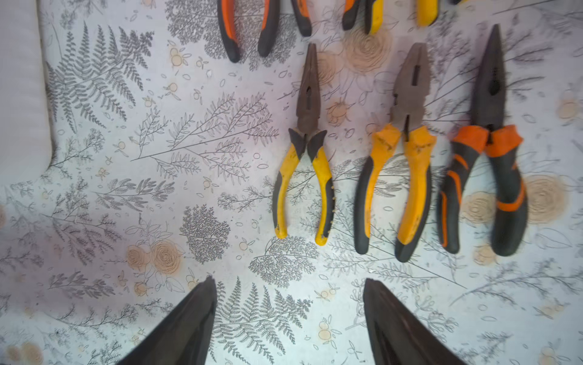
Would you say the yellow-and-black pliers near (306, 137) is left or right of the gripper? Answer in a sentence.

Relative to the end effector, the yellow-and-black pliers near (306, 137) falls on the right.

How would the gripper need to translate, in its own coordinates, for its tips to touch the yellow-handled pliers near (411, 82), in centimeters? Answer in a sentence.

Getting the fingertips onto the yellow-handled pliers near (411, 82) requires moving 9.6 centimetres right, 7.9 centimetres up and 11.2 centimetres forward.

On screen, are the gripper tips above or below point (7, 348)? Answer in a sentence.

In the frame, the gripper tips are above point (7, 348).

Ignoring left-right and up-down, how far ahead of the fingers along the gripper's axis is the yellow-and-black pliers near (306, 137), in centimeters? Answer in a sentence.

The yellow-and-black pliers near (306, 137) lie ahead of the gripper tips, along the gripper axis, by 11.5 centimetres.

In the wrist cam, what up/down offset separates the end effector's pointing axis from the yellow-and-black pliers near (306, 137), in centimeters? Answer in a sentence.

The gripper-frame vertical offset from the gripper line to the yellow-and-black pliers near (306, 137) comes out to 3.8 centimetres up.

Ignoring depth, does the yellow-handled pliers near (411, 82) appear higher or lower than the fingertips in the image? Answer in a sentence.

The yellow-handled pliers near (411, 82) is higher in the image.

